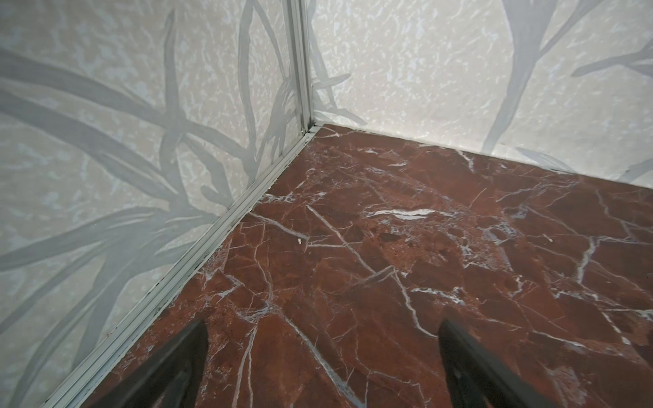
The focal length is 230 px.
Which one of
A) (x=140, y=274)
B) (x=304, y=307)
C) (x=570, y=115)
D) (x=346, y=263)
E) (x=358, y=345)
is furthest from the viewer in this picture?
(x=570, y=115)

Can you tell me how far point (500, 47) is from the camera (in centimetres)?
35.2

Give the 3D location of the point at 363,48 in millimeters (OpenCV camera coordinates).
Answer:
(72, -272, 432)

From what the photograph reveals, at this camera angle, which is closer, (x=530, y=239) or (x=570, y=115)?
(x=530, y=239)

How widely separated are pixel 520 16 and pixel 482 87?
3.62 inches

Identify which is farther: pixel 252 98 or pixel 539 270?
pixel 252 98

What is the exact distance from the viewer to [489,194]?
0.354 m

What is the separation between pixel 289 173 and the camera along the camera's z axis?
1.345 feet

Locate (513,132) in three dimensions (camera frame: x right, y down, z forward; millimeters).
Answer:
(337, -119, 411)

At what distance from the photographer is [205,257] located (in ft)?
1.000

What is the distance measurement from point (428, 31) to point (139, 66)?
0.414 metres

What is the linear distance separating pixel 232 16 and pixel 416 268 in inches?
16.41

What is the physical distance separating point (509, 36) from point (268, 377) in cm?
52.0

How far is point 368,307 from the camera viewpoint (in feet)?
0.819

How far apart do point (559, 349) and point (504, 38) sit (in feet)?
1.267

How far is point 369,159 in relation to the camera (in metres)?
0.426

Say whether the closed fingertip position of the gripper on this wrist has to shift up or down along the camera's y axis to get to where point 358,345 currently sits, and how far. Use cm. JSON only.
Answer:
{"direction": "down", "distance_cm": 8.1}

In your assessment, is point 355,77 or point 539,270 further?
point 355,77

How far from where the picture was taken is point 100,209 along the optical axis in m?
0.253

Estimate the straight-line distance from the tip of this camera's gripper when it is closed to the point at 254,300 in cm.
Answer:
19.3

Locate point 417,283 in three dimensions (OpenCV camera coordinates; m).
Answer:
(0.106, 0.087, 0.264)

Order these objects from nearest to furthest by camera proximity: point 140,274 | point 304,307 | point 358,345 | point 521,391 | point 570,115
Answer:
point 521,391 → point 358,345 → point 304,307 → point 140,274 → point 570,115

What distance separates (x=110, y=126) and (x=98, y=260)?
14.3cm

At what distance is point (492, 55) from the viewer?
1.186 feet

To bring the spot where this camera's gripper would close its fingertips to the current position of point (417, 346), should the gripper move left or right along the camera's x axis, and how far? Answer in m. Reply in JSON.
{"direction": "right", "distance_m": 0.091}

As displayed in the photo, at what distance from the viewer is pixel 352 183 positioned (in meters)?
0.386

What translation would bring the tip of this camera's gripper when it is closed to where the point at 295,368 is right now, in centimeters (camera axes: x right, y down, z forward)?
(-2.8, 9.5, 12.2)
